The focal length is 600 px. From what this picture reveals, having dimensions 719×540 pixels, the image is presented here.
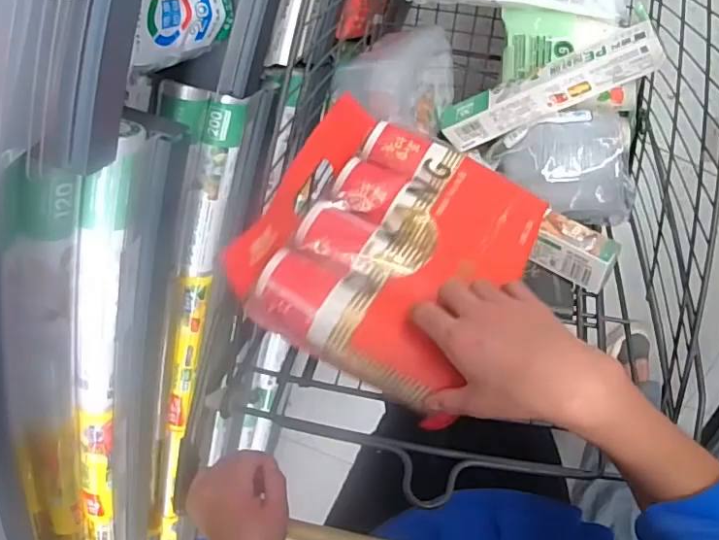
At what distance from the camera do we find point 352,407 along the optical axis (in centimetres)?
187.5

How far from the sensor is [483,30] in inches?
32.29

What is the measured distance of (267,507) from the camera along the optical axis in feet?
1.735

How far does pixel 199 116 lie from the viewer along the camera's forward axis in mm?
670

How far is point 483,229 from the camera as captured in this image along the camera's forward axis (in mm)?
596

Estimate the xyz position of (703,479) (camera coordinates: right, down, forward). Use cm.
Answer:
(26.2, 16.2, 38.4)

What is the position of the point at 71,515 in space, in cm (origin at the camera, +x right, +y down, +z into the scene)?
(-37.1, 31.5, 65.7)

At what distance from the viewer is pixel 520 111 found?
742mm

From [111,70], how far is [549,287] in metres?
0.538

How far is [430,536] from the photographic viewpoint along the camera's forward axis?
1.969 feet

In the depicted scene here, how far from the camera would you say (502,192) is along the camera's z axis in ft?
2.051

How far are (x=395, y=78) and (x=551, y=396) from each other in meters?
0.430

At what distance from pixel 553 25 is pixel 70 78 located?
0.600 metres

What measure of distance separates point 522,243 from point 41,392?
511 mm

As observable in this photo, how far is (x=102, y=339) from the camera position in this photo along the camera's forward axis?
549 millimetres

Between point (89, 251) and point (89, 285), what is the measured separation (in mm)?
35

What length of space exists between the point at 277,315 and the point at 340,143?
0.207 m

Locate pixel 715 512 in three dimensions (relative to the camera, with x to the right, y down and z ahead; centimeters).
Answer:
(24.9, 17.3, 34.2)
